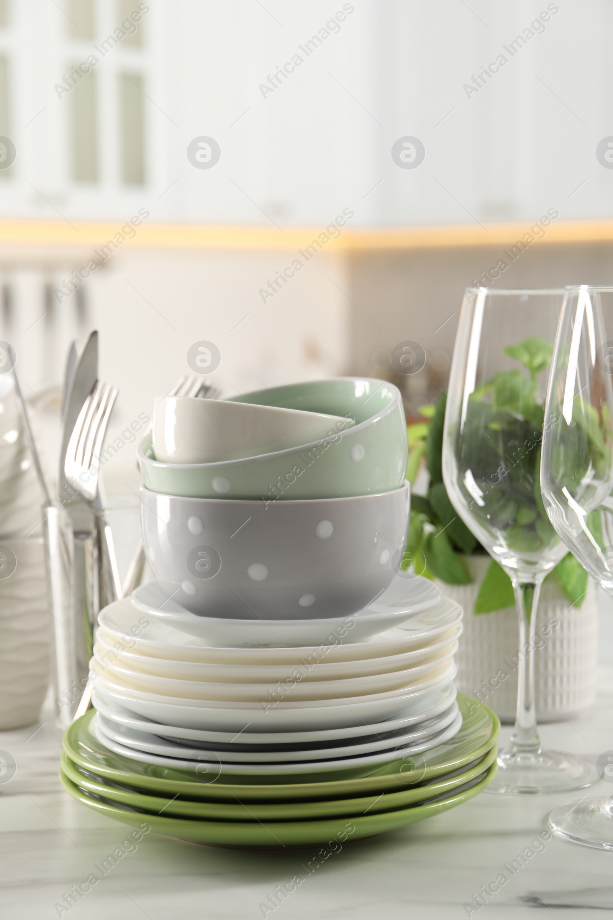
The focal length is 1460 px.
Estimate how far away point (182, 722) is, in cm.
70.2
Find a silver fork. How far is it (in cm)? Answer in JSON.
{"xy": [89, 491], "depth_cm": 82.7}
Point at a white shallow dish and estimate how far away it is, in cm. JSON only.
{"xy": [281, 767], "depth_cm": 68.0}
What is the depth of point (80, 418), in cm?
83.4
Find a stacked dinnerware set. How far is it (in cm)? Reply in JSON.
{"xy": [279, 636], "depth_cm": 72.3}
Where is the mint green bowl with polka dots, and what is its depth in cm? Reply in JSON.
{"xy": [309, 462], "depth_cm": 71.6}
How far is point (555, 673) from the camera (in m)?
0.880
